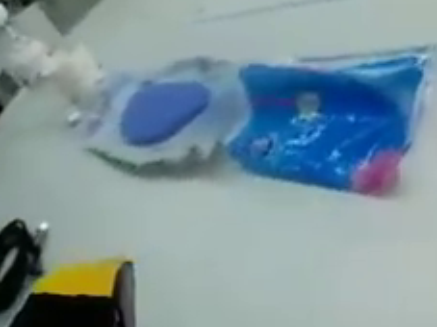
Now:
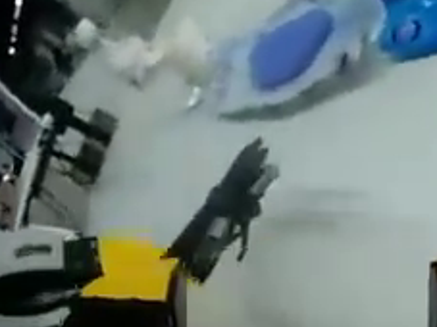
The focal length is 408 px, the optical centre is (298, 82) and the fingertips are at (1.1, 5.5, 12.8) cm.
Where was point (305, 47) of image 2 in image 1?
[174, 116]
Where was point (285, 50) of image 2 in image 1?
[157, 112]
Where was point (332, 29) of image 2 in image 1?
[204, 109]
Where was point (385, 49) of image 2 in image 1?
[236, 156]
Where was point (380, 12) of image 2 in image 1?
[243, 117]
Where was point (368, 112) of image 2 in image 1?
[201, 208]
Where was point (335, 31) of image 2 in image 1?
[205, 113]
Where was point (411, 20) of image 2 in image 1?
[268, 137]
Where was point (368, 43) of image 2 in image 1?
[222, 144]
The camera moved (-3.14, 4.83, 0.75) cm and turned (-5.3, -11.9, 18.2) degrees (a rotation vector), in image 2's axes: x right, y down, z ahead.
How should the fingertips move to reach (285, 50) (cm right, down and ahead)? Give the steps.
Match in image 1: (157, 112)
Lens distortion: small
Corrected for the turn = (157, 112) rotated by (5.3, 11.9, -18.2) degrees = (256, 102)
Disparity in y = 102 − 50 = 52 px
Pixels from centre = 102 − 82 = 20 px
Depth = (focal length × move down − pixels from centre × move ahead) / disparity = (408 × 4.83 − 20 × 0.75) / 52 = (1970.64 − 15) / 52 = 1955.64 / 52 = 37.6 cm
Right of the camera = (x − centre x) × depth / focal length = (285 − 298) × 37.6 / 408 = -1.2 cm
Down from the camera = (y − centre y) × depth / focal length = (50 − 82) × 37.6 / 408 = -2.9 cm
Offset = (right, down, depth) − fingertips = (-1.2, -2.9, 37.6) − (1.1, 5.5, 12.8) = (-2.3, -8.4, 24.8) cm
Is that point where the fingertips would close? no
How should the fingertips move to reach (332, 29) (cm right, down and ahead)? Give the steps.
Match in image 1: (204, 109)
Lens distortion: small
Corrected for the turn = (204, 109) rotated by (5.3, 11.9, -18.2) degrees = (296, 86)
Disparity in y = 86 − 29 = 57 px
Pixels from centre = 86 − 82 = 4 px
Depth = (focal length × move down − pixels from centre × move ahead) / disparity = (408 × 4.83 − 4 × 0.75) / 57 = (1970.64 − 3) / 57 = 1967.64 / 57 = 34.5 cm
Right of the camera = (x − centre x) × depth / focal length = (332 − 298) × 34.5 / 408 = 2.9 cm
Down from the camera = (y − centre y) × depth / focal length = (29 − 82) × 34.5 / 408 = -4.5 cm
Offset = (right, down, depth) − fingertips = (2.9, -4.5, 34.5) − (1.1, 5.5, 12.8) = (1.8, -10.0, 21.7) cm
Is that point where the fingertips would close? no
